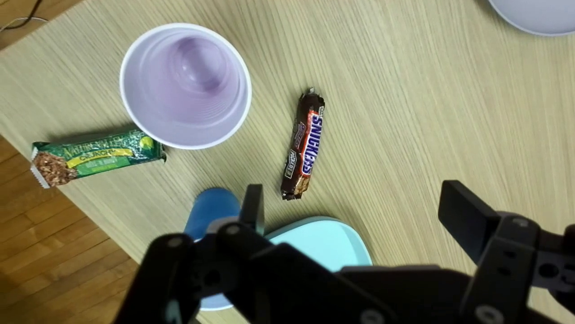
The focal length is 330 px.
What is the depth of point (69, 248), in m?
1.208
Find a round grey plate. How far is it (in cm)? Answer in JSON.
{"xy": [544, 17], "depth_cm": 37.6}
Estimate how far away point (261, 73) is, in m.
0.359
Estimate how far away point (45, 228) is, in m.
1.157
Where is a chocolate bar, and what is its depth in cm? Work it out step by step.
Location: (304, 149)
Edges: (293, 199), (315, 93)
Size in the image = √((315 - 293)² + (199 - 93)²) = 108 px
Real size ≈ 12.9 cm
Distance = focal length × real size / size in the image = 330 × 12.9 / 108 = 39.4 cm
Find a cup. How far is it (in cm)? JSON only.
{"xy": [184, 74], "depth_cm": 34.0}
